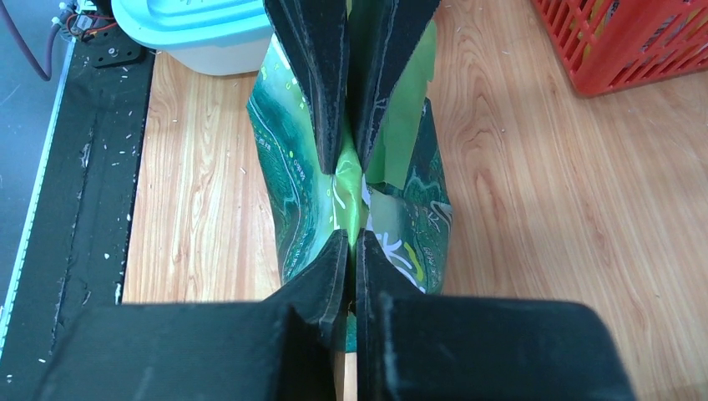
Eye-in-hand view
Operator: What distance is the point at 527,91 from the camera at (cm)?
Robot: 35.1 cm
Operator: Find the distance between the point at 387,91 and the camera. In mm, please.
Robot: 123 mm
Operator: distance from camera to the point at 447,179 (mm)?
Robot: 335 mm
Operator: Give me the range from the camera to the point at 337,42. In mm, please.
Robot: 108 mm
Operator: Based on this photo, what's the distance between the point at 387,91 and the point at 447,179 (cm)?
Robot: 22.7 cm
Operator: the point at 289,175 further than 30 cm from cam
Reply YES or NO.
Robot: NO
